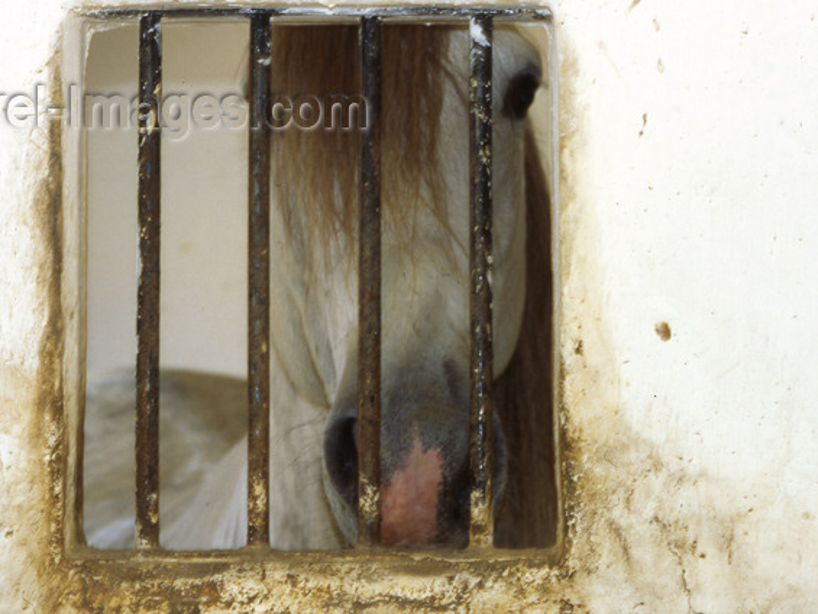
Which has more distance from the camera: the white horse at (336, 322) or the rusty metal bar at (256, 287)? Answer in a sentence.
For the rusty metal bar at (256, 287) versus the white horse at (336, 322), the deeper object is the white horse.

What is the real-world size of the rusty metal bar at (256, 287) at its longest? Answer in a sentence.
The maximum extent of the rusty metal bar at (256, 287) is roughly 16.4in.

